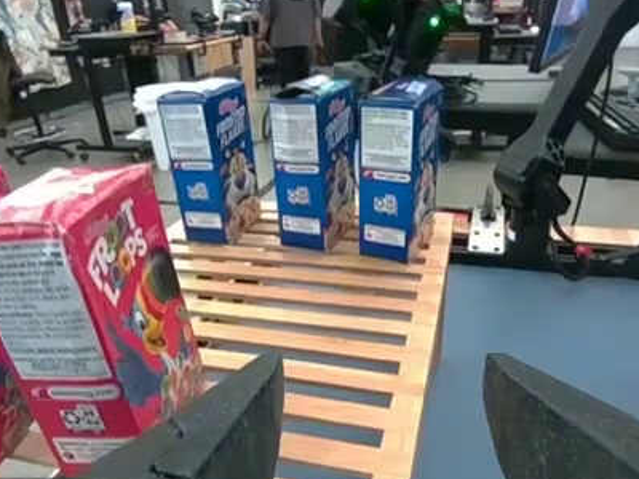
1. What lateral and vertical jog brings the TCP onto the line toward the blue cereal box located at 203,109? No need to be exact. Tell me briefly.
Move 11 centimetres to the left and 5 centimetres up.
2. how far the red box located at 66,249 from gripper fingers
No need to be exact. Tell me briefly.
About 12 centimetres straight-line.
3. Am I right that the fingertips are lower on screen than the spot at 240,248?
Yes.
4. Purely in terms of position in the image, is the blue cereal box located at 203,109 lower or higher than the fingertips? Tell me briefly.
The blue cereal box located at 203,109 is higher in the image.
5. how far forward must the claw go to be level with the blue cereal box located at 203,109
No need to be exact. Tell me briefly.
Close to 30 centimetres.
